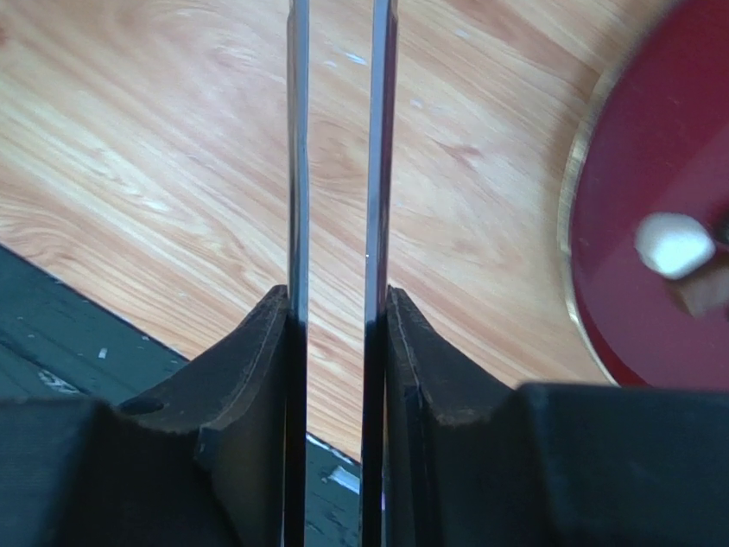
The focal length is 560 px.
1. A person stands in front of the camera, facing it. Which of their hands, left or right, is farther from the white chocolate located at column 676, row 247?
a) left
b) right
b
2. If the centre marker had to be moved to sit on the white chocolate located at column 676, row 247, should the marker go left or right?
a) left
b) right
b
